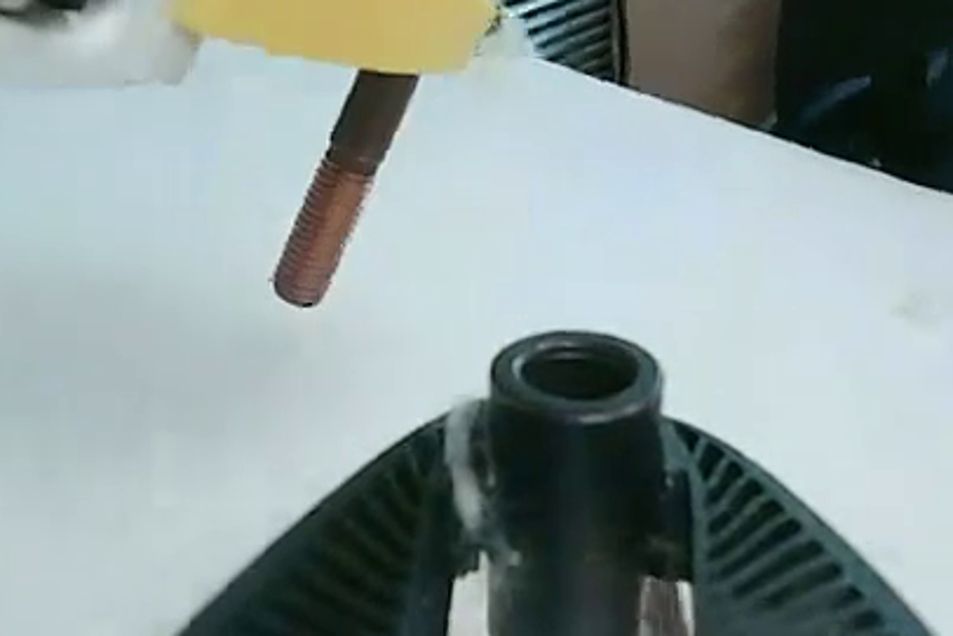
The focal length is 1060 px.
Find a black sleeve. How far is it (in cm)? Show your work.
Pixel: (569, 496)
Opposite edges: (456, 505), (670, 505)
Span in pixels = 670 - 456 = 214 px
Real span ≈ 2.4 cm
Distance = focal length × real span / span in pixels = 1060 × 2.4 / 214 = 11.9 cm
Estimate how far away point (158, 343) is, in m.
0.338
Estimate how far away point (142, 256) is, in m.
0.376
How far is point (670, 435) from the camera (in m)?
0.128
